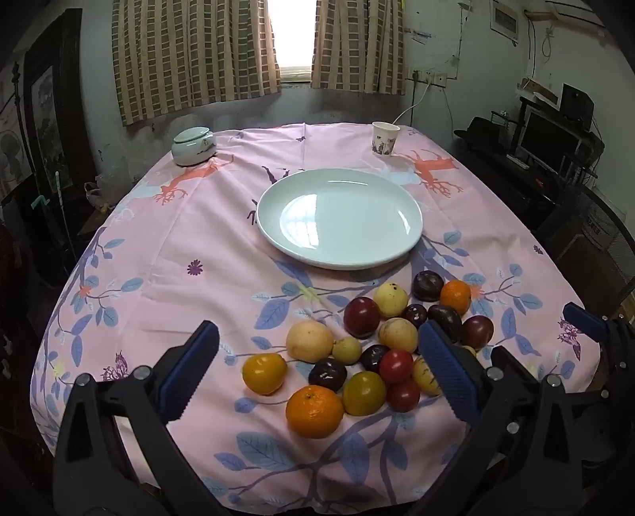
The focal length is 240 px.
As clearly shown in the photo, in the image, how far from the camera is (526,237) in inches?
13.96

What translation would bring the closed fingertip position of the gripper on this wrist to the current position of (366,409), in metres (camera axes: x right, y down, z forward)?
(0.042, 0.098, 0.041)

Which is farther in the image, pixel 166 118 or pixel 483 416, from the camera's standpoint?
pixel 166 118

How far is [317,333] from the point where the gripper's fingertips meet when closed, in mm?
102

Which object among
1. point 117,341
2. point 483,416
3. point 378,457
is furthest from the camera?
point 117,341

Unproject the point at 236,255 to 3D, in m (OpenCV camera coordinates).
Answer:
(-0.116, 0.005, 0.337)

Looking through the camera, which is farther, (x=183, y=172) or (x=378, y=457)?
(x=183, y=172)

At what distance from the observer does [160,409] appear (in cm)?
5.4

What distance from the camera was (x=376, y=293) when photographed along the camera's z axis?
10.20 inches

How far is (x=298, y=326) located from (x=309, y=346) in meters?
0.02

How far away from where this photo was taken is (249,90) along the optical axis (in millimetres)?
945

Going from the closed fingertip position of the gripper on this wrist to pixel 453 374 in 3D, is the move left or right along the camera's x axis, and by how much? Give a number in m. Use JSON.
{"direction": "right", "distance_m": 0.052}

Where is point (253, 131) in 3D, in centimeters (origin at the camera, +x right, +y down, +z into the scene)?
(-22.0, -41.2, 74.3)

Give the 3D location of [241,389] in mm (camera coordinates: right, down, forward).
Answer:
(-73, 132, 200)

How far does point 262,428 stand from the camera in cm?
16.6

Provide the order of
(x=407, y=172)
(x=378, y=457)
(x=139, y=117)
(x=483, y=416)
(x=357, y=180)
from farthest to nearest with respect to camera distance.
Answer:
1. (x=139, y=117)
2. (x=407, y=172)
3. (x=357, y=180)
4. (x=378, y=457)
5. (x=483, y=416)

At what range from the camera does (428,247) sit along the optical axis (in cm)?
34.9

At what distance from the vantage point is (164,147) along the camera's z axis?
113.3 centimetres

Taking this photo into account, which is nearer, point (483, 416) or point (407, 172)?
point (483, 416)

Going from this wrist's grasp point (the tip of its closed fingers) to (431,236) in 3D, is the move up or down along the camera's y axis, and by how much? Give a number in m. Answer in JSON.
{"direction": "up", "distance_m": 0.059}

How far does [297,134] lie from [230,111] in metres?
0.68

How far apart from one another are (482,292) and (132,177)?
177.2 centimetres

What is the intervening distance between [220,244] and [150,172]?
455mm

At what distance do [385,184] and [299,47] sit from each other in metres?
1.06

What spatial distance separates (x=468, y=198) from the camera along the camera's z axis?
1.439 feet

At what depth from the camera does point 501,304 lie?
259mm

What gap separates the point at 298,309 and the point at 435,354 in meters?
0.20
